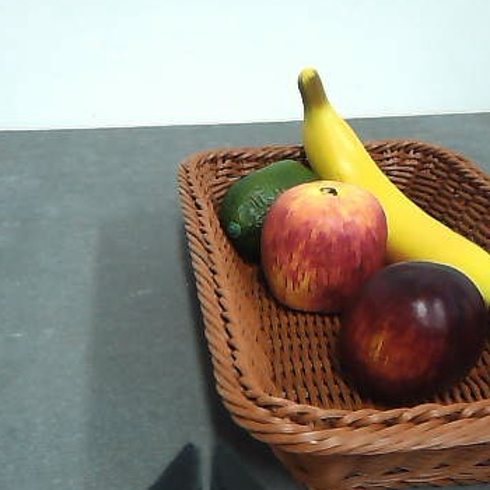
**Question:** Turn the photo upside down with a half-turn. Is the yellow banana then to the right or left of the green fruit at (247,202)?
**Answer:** Left

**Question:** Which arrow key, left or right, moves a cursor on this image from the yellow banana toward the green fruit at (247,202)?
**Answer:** Left

